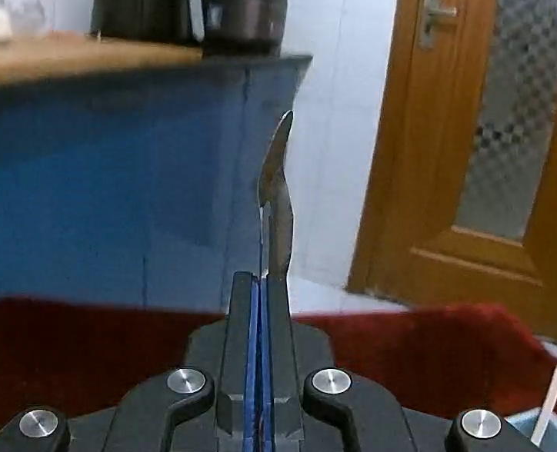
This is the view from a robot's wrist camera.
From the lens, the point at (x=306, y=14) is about 1417 millimetres away.
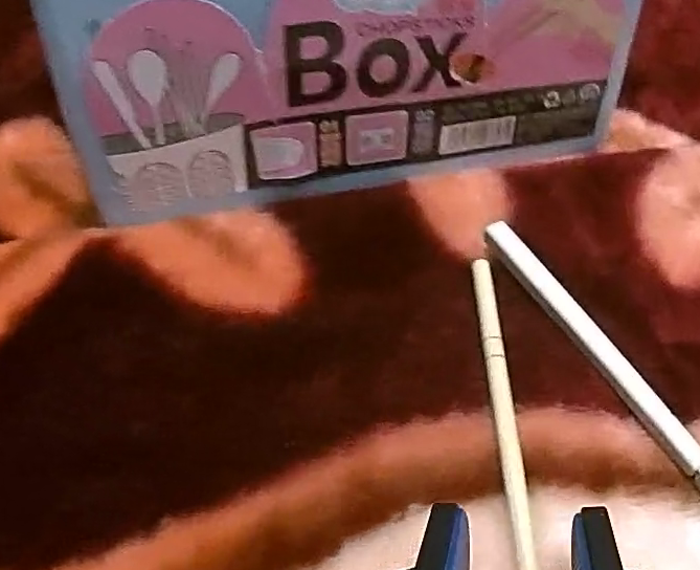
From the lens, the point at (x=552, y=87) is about 198 millimetres away.
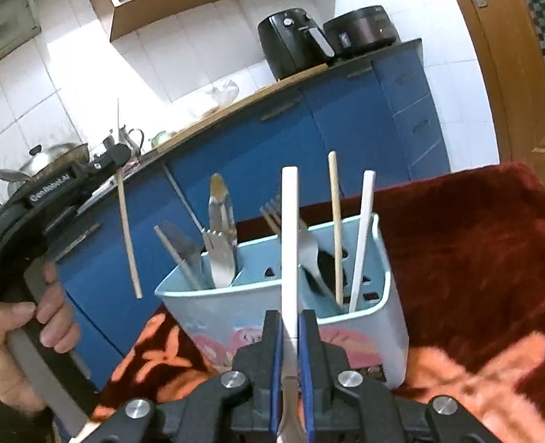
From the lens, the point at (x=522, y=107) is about 930 millimetres away.
